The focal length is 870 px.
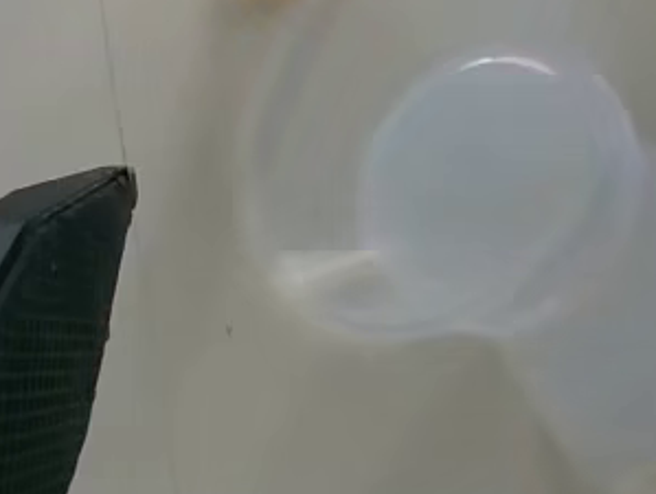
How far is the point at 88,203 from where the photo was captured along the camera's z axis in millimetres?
85

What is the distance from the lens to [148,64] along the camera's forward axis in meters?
0.393

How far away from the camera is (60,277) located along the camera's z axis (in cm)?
7.8

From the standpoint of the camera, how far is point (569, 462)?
19.2 cm

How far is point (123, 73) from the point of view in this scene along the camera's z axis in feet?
1.328

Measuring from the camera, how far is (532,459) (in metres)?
0.199

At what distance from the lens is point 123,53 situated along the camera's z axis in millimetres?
410

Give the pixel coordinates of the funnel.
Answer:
[496,187]
